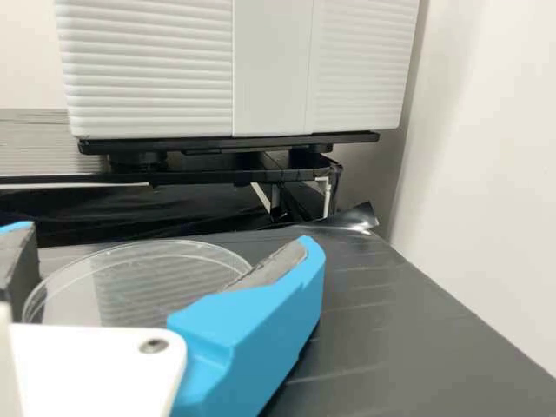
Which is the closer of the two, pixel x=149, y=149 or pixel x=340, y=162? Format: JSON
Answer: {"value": "pixel x=149, y=149"}
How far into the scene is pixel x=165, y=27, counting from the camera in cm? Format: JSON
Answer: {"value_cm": 29.3}
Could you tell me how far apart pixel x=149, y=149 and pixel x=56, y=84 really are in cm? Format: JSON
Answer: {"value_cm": 82.0}
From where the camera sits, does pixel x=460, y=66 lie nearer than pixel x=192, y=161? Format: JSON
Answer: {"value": true}
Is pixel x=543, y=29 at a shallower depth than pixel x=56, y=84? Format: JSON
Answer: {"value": true}
